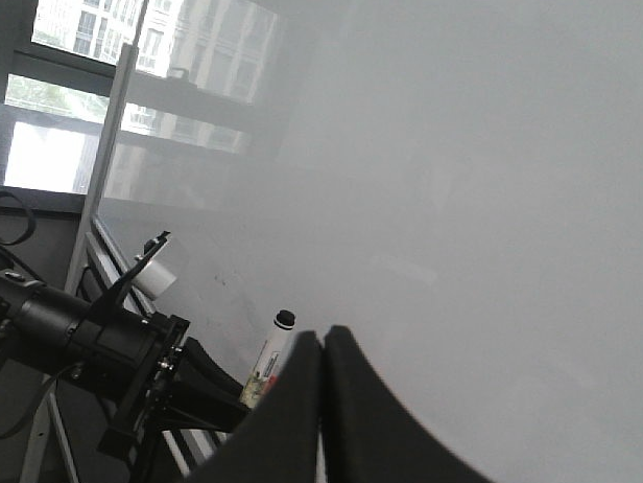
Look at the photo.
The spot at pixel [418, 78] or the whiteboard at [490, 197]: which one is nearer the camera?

It looks like the whiteboard at [490, 197] is nearer.

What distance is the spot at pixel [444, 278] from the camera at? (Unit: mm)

The depth is 354 millimeters.

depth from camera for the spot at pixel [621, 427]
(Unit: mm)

271 millimeters or so.

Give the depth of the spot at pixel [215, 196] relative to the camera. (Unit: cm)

About 61.1 centimeters.

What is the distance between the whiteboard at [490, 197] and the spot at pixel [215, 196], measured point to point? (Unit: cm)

36.9 centimeters

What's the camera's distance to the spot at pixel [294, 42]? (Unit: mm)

It's about 504 millimeters away.

